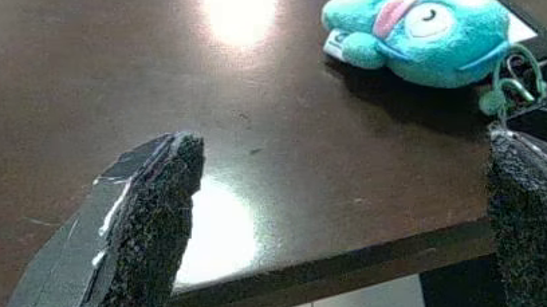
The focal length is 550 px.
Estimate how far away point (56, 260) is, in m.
0.07
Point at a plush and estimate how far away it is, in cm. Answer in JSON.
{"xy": [431, 27], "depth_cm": 26.0}
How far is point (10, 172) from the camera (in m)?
0.23
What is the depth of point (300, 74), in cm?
28.6
